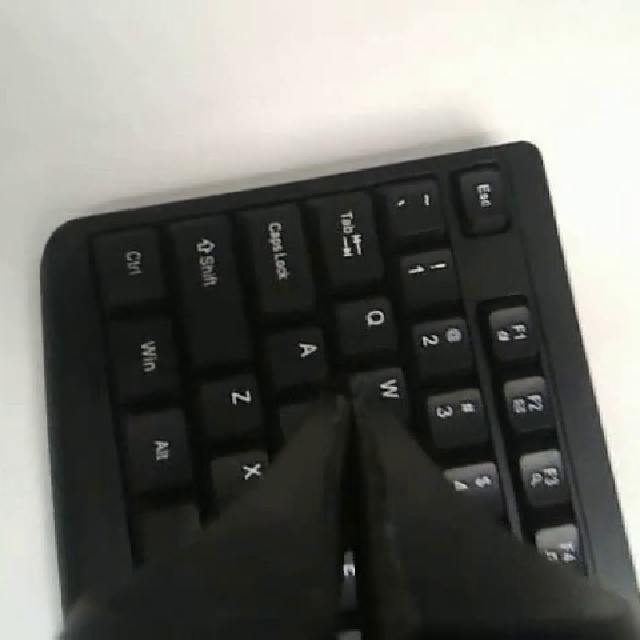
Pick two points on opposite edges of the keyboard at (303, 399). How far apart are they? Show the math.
Real size ~ 14.1 cm
Endpoints: (48, 425), (587, 371)
Size in the image = sqrt((587 - 48)**2 + (425 - 371)**2) = 542 px
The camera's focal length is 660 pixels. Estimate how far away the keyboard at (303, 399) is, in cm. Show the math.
Distance from the camera = focal length * real size / size in the image = 660 * 14.1 / 542 = 17.2 cm
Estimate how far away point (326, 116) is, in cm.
19.7
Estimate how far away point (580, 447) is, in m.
0.173
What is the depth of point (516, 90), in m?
0.203
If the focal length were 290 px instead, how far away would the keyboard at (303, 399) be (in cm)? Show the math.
Distance from the camera = focal length * real size / size in the image = 290 * 14.1 / 542 = 7.5 cm
